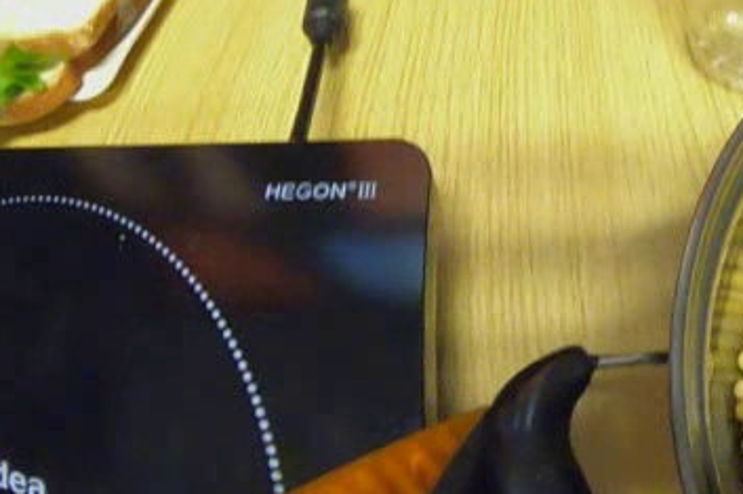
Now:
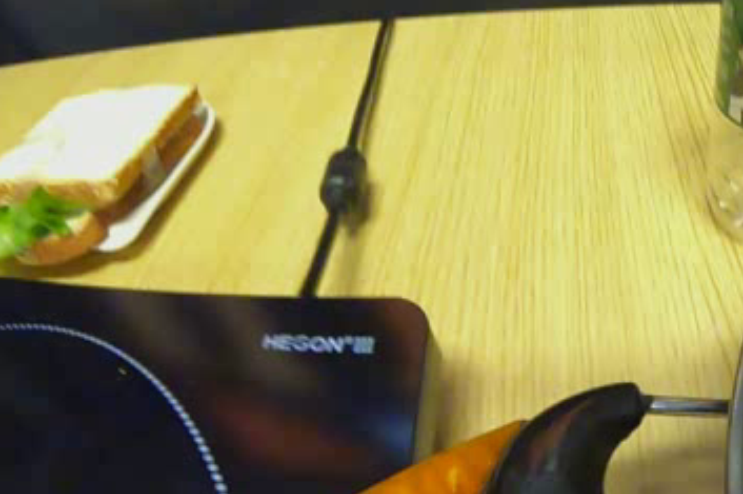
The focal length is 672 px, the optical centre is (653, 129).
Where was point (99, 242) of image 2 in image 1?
[74, 92]
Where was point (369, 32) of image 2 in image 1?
out of view
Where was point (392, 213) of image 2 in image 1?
[373, 42]
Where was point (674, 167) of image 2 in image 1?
[655, 2]
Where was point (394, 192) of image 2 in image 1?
[375, 21]
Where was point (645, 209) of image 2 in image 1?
[623, 45]
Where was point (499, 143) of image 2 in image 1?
out of view
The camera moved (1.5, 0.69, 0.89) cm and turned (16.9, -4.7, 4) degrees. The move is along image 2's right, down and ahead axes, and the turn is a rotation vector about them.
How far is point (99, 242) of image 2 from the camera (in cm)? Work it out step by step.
In image 1: (74, 92)
Lens distortion: too large to triangulate
Depth ≈ 23.2 cm
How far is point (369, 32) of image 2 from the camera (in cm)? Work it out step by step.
In image 1: out of view, so can't triangulate
Depth ≈ 46.4 cm
